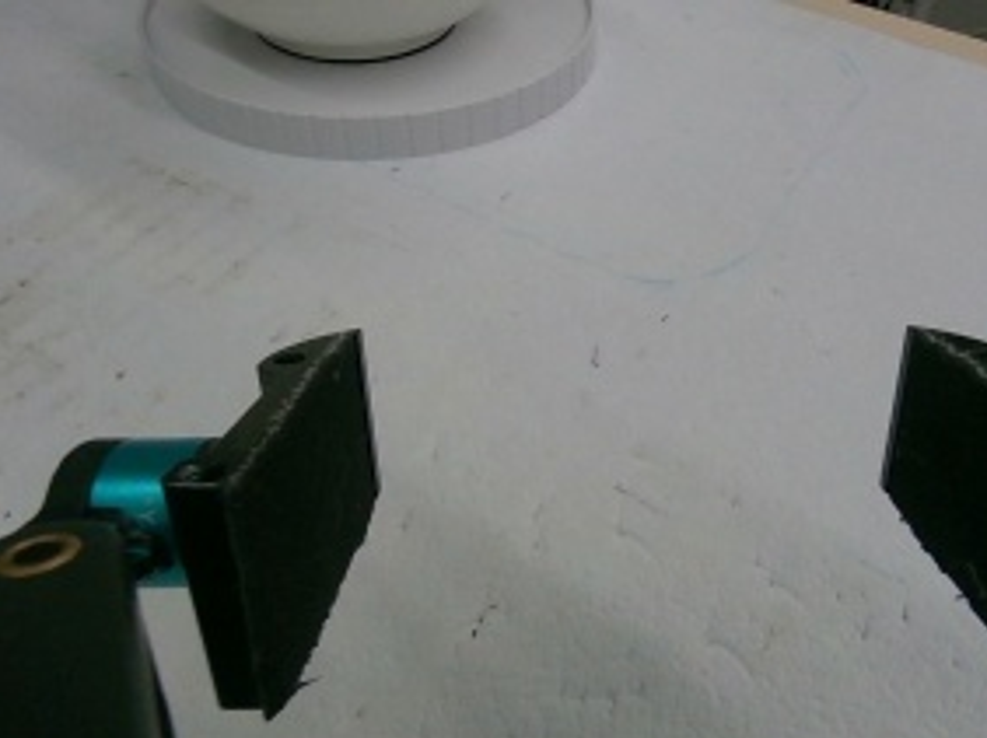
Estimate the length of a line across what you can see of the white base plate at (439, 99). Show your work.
Physical size ≈ 14.8 cm
Edges: (155, 80), (586, 80)
Apparent size = 586 - 155 = 431 px
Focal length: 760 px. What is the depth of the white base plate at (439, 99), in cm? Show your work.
Distance = focal length · physical size / apparent size = 760 · 14.8 / 431 = 26.1 cm
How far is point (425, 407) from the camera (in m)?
0.183
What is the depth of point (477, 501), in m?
0.166
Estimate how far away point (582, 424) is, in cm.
18.1
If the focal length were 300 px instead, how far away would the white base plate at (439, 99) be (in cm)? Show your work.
Distance = focal length · physical size / apparent size = 300 · 14.8 / 431 = 10.3 cm
